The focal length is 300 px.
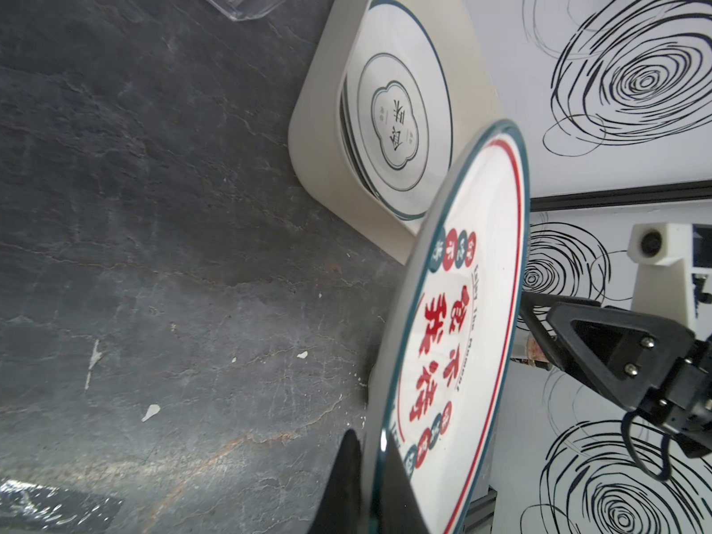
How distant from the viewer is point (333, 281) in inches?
11.93

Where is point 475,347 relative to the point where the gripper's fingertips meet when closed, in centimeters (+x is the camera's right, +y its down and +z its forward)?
(7.7, -0.2, 10.2)

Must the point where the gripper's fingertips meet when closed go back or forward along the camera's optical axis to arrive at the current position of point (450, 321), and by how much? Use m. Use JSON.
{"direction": "forward", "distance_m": 0.056}

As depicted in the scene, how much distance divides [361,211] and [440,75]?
23.2 centimetres

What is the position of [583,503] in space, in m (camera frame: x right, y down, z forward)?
(0.480, 0.465, 0.599)

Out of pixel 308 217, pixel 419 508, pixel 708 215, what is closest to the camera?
pixel 419 508

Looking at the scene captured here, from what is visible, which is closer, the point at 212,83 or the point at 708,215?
the point at 212,83

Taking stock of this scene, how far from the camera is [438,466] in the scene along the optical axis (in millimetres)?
166

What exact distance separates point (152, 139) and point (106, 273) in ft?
0.27

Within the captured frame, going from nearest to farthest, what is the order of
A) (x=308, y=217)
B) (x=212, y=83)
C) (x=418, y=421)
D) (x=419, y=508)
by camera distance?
(x=419, y=508)
(x=418, y=421)
(x=212, y=83)
(x=308, y=217)

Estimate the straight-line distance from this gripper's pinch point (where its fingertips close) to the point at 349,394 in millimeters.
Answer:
244

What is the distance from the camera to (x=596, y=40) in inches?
18.94

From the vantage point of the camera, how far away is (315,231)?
0.935 ft

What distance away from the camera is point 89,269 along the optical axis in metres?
0.17

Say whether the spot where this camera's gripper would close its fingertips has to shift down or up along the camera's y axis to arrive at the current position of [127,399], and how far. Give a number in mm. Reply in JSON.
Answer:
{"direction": "down", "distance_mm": 23}

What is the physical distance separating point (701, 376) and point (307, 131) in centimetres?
31.7

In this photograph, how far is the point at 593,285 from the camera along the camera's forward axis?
727mm

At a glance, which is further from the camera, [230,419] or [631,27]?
[631,27]

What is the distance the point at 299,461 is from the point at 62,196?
0.839 ft

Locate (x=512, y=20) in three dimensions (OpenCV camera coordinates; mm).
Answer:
(262, -383, 491)

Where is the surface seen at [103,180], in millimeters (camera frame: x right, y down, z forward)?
(-143, -46, 177)

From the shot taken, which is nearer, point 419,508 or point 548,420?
point 419,508

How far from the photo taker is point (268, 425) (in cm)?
25.5

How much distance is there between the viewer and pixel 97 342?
175 millimetres

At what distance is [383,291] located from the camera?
1.191ft

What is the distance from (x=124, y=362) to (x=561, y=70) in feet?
2.42

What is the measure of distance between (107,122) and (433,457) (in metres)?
0.25
